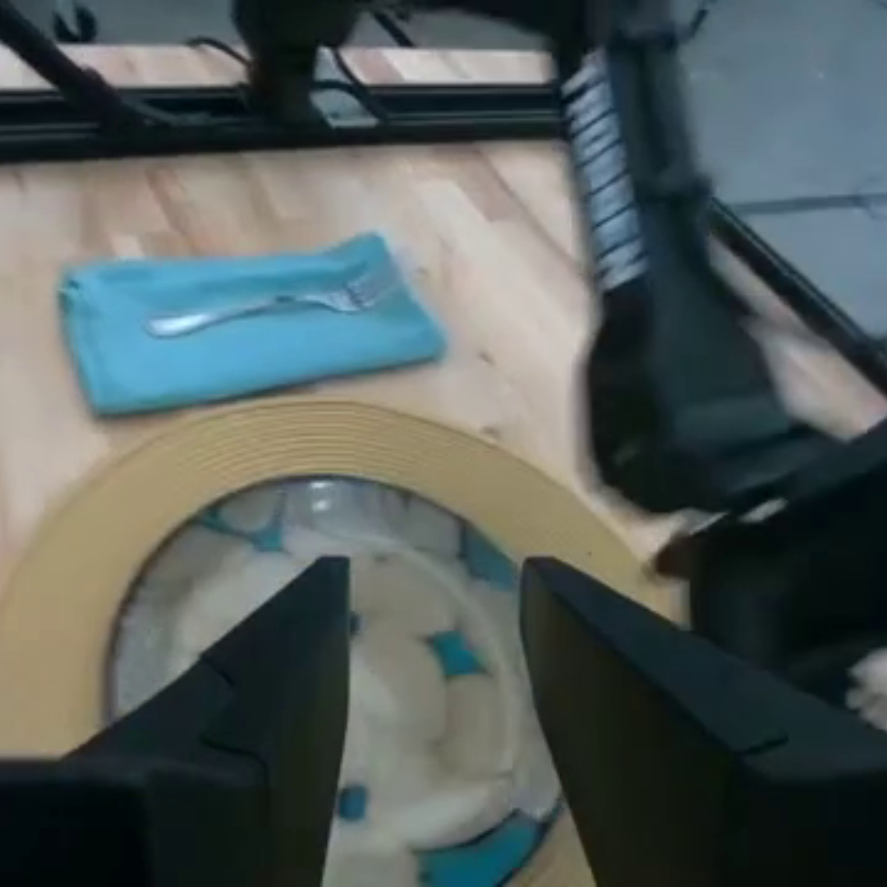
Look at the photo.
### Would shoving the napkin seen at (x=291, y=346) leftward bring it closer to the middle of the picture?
no

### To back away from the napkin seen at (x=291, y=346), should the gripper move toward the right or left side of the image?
right

